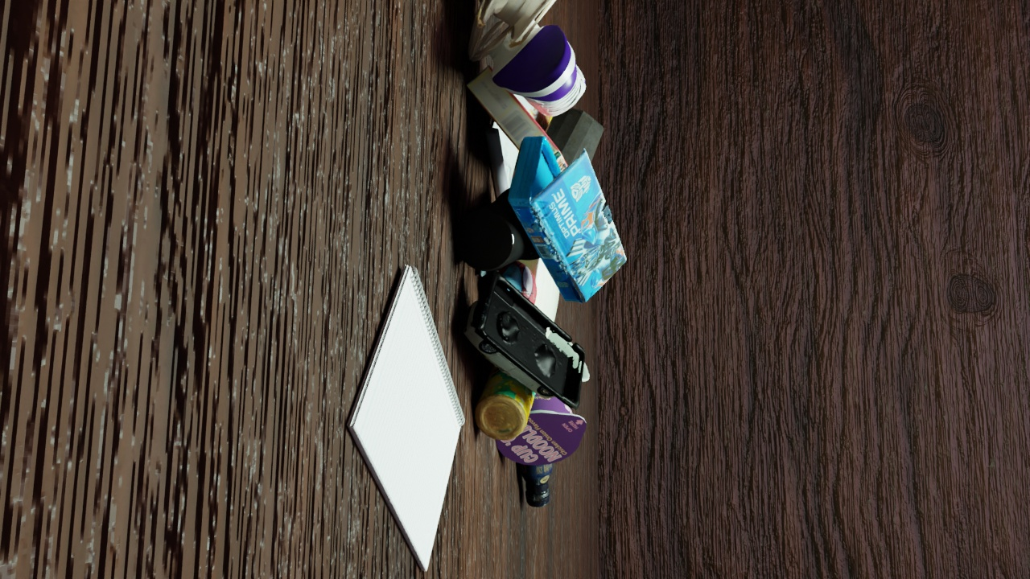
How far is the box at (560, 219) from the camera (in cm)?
88.9
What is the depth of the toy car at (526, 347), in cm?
91.5
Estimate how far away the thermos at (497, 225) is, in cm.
93.5
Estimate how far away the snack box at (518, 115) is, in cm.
96.1
